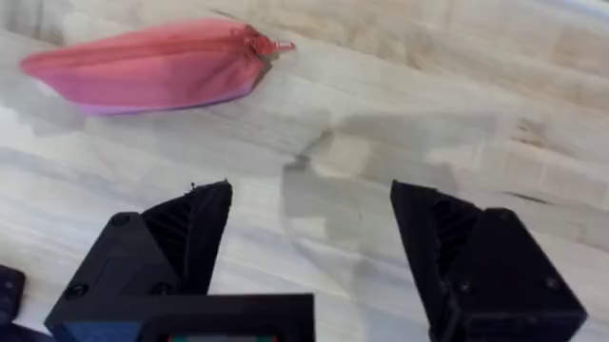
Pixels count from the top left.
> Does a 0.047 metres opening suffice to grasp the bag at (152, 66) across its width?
no
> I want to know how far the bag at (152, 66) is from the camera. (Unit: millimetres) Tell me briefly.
The bag at (152, 66) lies at roughly 324 millimetres from the camera.
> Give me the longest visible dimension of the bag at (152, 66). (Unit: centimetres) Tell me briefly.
The length of the bag at (152, 66) is about 24.6 centimetres.
